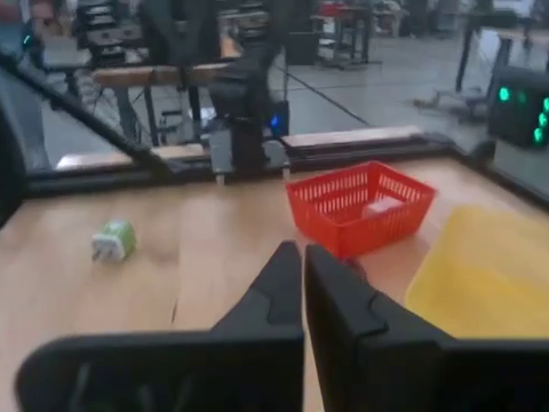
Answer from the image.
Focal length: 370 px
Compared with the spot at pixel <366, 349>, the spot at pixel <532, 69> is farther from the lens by 3.3 m.
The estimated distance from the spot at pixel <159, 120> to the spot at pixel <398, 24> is 3.3 m.
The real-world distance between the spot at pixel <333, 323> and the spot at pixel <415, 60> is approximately 5.5 m.
